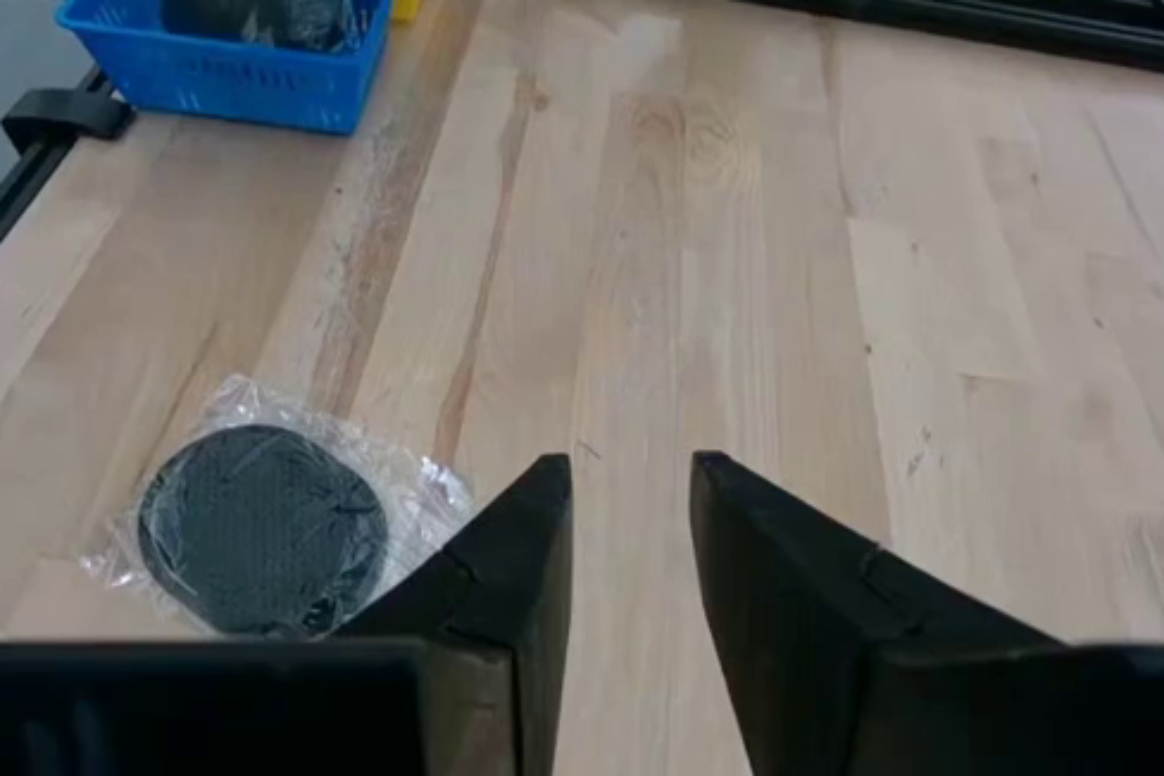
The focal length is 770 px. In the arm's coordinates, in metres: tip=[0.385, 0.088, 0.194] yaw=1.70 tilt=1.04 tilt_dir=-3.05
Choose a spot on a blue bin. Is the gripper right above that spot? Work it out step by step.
Blue bin: pixel (194, 74)
Where the gripper would land: (543, 765)
Offset right in the image ≈ -0.187 m
Offset up in the image ≈ 0.301 m
Image right, in the arm's axes = (cos(yaw), sin(yaw)) = (cos(1.70), sin(1.70)) = (-0.129, 0.992)
Image up, in the arm's axes = (-sin(yaw), cos(yaw)) = (-0.992, -0.129)
Move = offset right × image right + offset up × image up = -0.187 × (-0.129, 0.992) + 0.301 × (-0.992, -0.129) = (-0.274, -0.224) m
Goal = tip + move = (0.385, 0.088) + (-0.274, -0.224) = (0.111, -0.136) m
Distance to move = √((-0.274)² + (-0.224)²) = 0.354 m
Lined up (within 0.02 m)? 0.354 ≥ 0.02, so no
